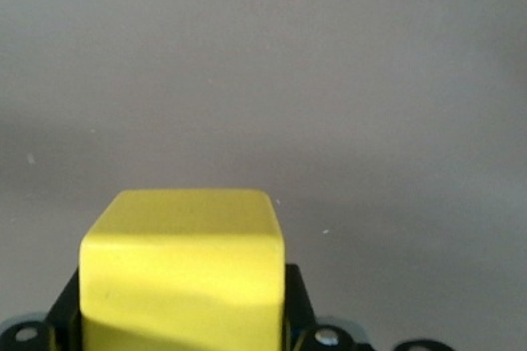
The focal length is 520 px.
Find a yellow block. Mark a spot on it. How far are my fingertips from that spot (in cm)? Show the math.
Where the fingertips would meet: at (193, 291), depth ≈ 16.4 cm
Yellow block: at (184, 265), depth ≈ 12.8 cm
Forward = object depth − fingertip depth = 12.8 − 16.4 = -3.6 cm
Right of the fingertips ≈ 0.0 cm
Down from the fingertips ≈ -2.0 cm
Total distance = √(forward² + right² + down²) = √((-3.6)² + 0.0² + (-2.0)²) = 4.1 cm
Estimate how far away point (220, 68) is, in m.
0.31
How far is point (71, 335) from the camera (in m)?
0.13
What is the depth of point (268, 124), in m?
0.32
